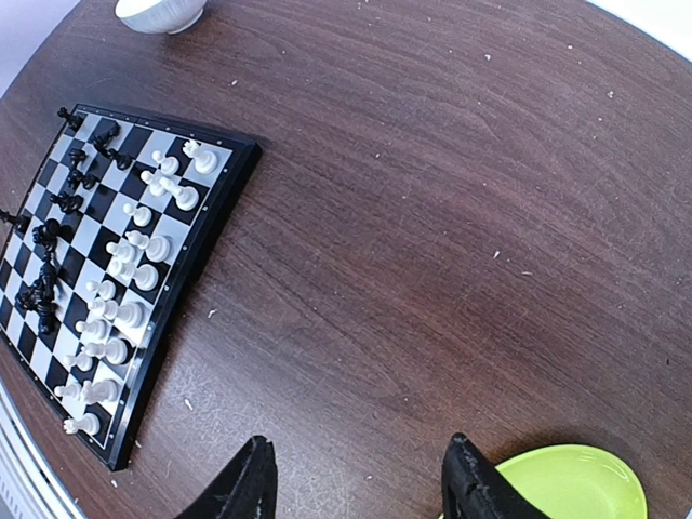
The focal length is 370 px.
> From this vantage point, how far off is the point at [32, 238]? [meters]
As far as I can tell, the point at [32, 238] is 0.267 m from the camera.
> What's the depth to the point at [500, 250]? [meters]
The camera sees the point at [500, 250] at a depth of 0.223 m.
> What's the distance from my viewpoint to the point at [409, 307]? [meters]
As far as I can tell, the point at [409, 307] is 0.224 m from the camera.
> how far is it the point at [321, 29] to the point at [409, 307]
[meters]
The vector from the point at [321, 29] to the point at [409, 307] has a length of 0.264 m.
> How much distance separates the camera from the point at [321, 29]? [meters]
The estimated depth of the point at [321, 29] from the camera is 0.300 m.
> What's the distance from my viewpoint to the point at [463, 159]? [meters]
The picture puts the point at [463, 159] at a depth of 0.243 m.
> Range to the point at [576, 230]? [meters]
From the viewpoint of this photo, the point at [576, 230] is 0.217 m away.
